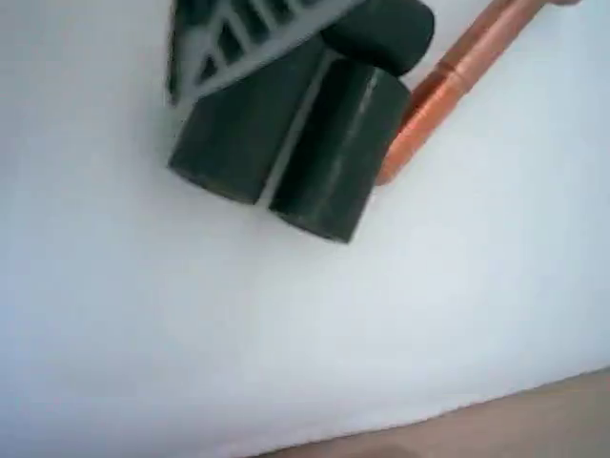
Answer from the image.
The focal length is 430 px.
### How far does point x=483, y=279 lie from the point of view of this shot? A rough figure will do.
Somewhere near 16 cm.

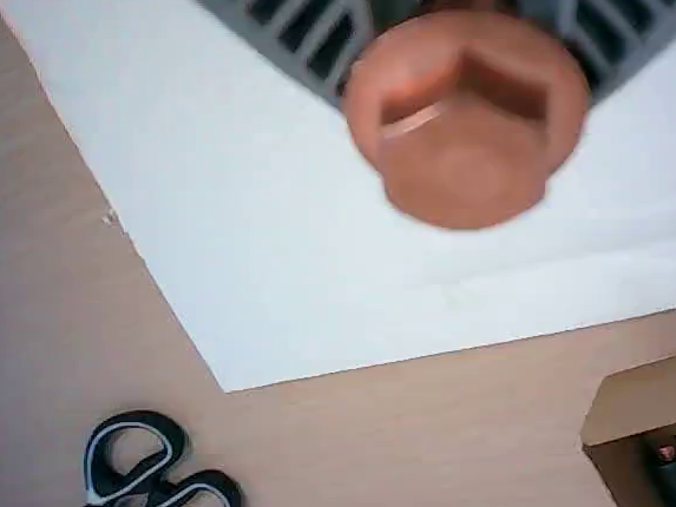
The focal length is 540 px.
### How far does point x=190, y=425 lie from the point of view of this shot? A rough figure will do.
Somewhere near 33 cm.

